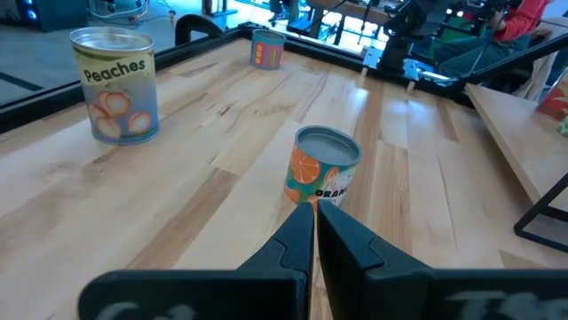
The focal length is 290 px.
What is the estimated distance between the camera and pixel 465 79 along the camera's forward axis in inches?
24.22

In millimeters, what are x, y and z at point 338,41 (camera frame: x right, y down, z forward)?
(514, -1207, 2851)

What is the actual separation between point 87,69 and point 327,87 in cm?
39.2

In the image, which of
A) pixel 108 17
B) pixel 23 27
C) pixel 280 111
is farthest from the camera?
pixel 108 17

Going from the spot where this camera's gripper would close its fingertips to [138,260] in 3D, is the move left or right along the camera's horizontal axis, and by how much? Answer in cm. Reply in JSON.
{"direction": "left", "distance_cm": 11.7}

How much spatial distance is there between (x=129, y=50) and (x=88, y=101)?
71 mm

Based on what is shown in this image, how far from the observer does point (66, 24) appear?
281.2 centimetres

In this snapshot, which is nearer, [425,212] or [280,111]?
[425,212]

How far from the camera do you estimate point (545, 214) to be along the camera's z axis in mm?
286

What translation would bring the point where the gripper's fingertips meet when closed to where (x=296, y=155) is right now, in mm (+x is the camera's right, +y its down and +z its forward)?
(-1, -26, 152)

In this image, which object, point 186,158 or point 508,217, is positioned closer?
point 186,158

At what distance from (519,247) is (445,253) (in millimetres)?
96

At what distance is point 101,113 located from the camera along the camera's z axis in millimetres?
277

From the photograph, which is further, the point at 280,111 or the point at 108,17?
the point at 108,17

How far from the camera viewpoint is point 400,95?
1.955 feet

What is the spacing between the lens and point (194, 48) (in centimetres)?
54.5

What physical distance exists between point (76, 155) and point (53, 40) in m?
3.13

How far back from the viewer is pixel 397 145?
16.55 inches

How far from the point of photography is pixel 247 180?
295 mm

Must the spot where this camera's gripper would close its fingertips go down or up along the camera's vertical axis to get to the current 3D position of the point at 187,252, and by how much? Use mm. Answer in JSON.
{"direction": "down", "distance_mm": 49}

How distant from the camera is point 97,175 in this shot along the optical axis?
26.1cm

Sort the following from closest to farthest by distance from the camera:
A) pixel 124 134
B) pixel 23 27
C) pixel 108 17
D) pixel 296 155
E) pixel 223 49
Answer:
1. pixel 296 155
2. pixel 124 134
3. pixel 223 49
4. pixel 23 27
5. pixel 108 17

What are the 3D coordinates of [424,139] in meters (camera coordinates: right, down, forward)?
(0.218, -0.038, 0.454)

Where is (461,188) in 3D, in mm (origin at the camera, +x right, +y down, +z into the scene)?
(221, 32, 362)

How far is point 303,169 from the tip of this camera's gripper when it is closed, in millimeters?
150

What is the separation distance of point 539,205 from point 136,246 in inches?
14.75

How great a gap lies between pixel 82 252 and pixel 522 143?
0.52 meters
